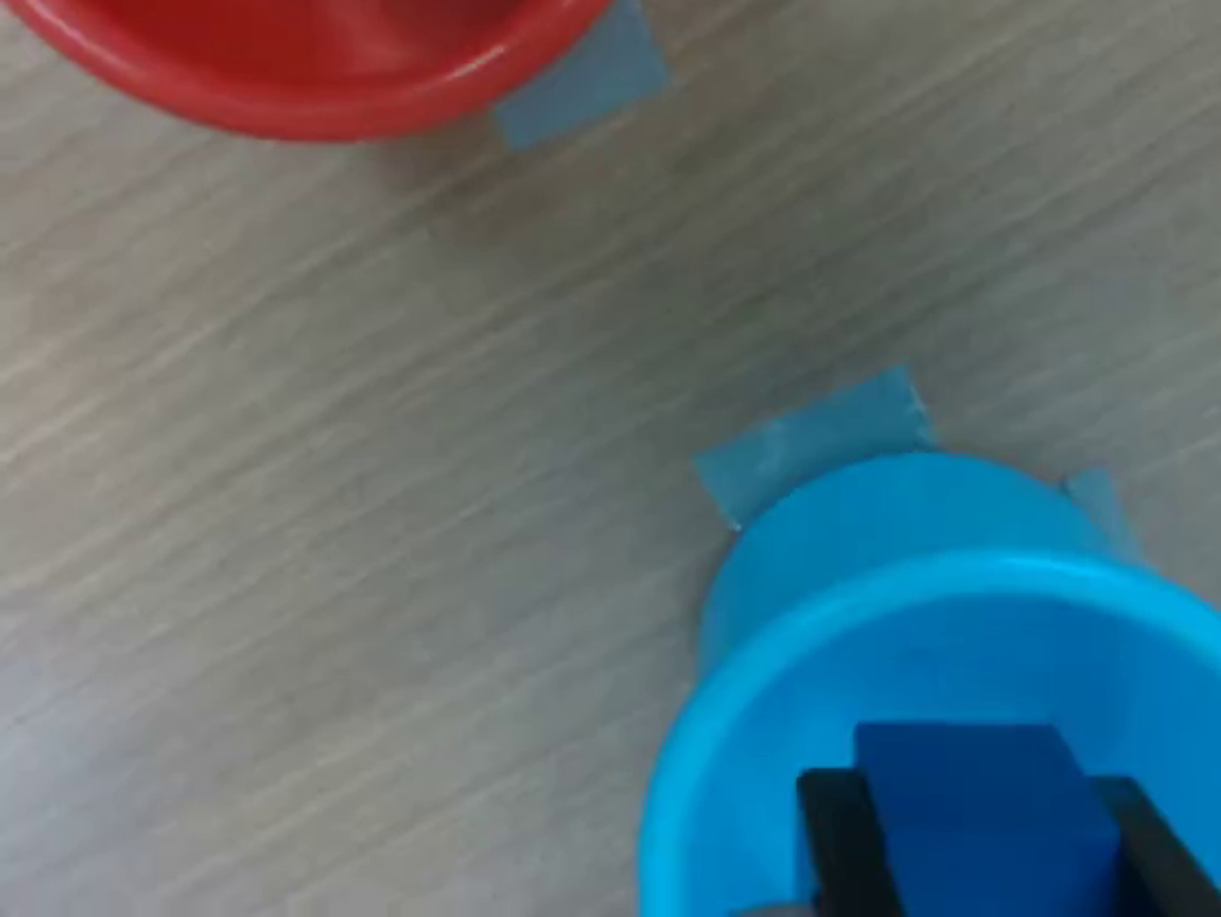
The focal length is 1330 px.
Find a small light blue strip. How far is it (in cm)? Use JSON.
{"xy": [615, 68], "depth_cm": 23.4}
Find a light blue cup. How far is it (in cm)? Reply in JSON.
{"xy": [915, 587], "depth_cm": 18.0}
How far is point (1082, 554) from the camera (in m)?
0.182
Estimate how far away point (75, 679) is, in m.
0.269
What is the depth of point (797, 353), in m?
0.249
